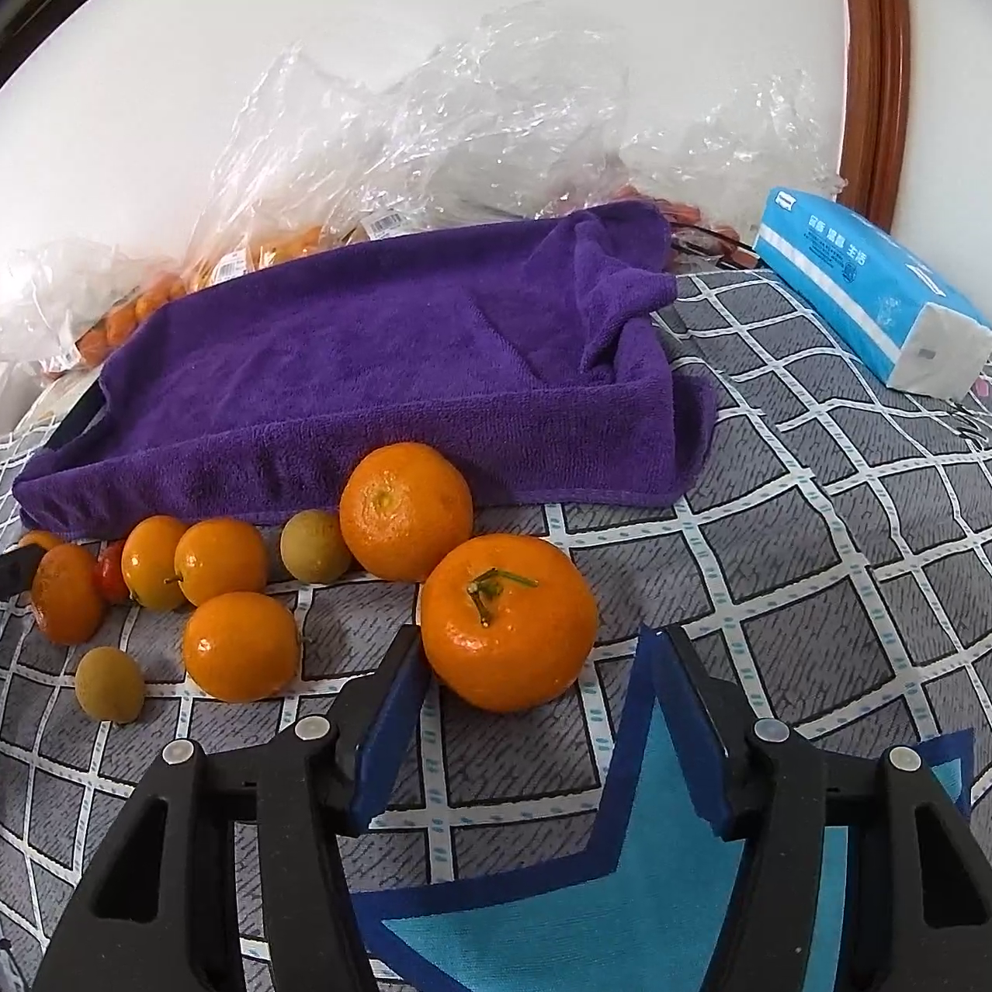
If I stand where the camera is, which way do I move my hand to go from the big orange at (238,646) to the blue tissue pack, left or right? Right
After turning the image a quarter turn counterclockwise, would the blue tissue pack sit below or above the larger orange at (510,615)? Above
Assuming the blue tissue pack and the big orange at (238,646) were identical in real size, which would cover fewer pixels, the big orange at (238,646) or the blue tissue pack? The blue tissue pack
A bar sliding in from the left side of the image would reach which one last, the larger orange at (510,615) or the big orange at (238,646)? The larger orange
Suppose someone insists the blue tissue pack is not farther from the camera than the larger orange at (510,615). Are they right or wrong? Wrong
